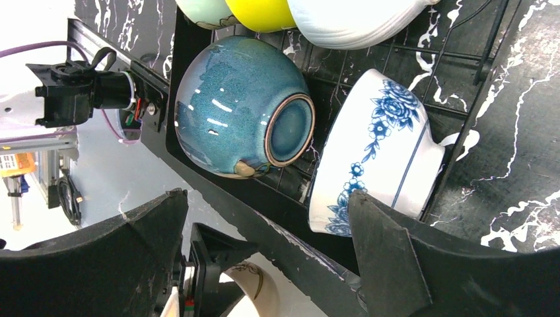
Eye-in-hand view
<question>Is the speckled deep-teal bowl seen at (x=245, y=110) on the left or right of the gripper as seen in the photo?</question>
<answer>left</answer>
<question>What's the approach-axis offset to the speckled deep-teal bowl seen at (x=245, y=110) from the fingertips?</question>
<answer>0.071 m from the fingertips.</answer>
